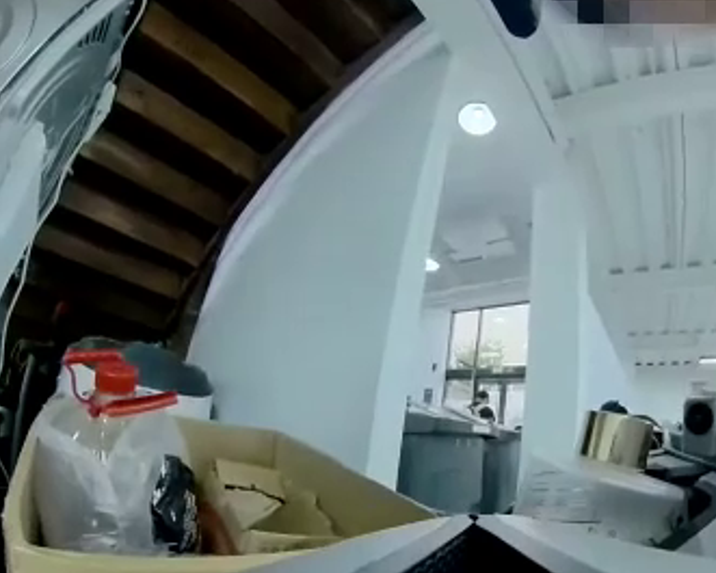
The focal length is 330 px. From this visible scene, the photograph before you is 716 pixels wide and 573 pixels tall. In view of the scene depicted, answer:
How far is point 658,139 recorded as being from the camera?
51.99 inches

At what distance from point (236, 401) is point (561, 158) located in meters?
1.89

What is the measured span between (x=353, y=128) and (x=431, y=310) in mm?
3925

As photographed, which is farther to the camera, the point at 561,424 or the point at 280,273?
the point at 280,273

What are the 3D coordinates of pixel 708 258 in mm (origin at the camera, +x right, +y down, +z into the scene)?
(2895, -445, 1792)

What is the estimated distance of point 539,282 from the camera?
1.42 m

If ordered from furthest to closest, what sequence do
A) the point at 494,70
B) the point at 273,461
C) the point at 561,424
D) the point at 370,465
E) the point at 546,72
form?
the point at 546,72 → the point at 494,70 → the point at 561,424 → the point at 273,461 → the point at 370,465

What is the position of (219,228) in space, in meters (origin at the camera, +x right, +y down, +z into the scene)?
(-0.716, -0.309, 1.788)

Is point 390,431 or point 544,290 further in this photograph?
point 544,290

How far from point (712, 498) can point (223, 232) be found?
197.9cm

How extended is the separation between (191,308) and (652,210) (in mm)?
3314

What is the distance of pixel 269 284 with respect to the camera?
143.9cm

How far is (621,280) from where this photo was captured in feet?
8.09

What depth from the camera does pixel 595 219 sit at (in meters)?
2.05

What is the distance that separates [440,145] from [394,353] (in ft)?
2.28

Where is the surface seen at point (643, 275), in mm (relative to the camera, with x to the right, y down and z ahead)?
(2586, -241, 2306)

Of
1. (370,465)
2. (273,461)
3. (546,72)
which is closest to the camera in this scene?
(370,465)

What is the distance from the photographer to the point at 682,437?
10.4 cm

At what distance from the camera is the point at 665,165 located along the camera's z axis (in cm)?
142.4

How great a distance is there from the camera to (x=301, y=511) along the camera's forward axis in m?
0.67

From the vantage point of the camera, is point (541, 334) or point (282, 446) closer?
point (282, 446)

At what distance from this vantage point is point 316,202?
55.93 inches

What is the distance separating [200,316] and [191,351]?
0.24 meters
